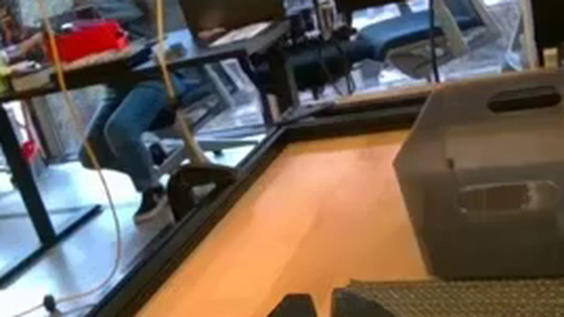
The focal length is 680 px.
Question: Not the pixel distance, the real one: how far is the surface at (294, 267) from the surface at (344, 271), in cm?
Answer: roughly 4.4 centimetres

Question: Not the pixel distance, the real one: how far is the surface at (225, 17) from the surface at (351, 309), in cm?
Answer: roughly 236.1 centimetres

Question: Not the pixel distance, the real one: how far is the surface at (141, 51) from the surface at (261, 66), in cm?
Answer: roughly 43.1 centimetres

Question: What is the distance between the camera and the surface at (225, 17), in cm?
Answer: roughly 239.2 centimetres

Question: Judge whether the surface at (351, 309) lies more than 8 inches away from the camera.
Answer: no

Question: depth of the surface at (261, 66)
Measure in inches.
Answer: roughly 94.6 inches

